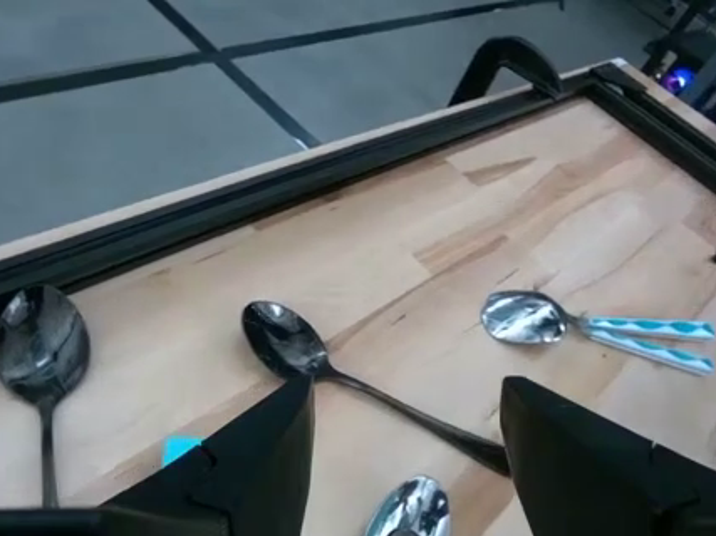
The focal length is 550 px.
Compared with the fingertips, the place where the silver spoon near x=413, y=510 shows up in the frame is lower.
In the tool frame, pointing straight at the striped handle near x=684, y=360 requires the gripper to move down.
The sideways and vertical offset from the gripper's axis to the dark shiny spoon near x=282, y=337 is 4.9 centimetres left and 5.5 centimetres down.
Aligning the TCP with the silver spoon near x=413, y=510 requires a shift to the right.
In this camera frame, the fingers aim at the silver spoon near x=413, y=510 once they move down.
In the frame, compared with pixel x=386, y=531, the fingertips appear higher.
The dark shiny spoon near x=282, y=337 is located 17.8 centimetres from the end effector's fingertips.
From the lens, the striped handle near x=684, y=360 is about 39.7 centimetres away.
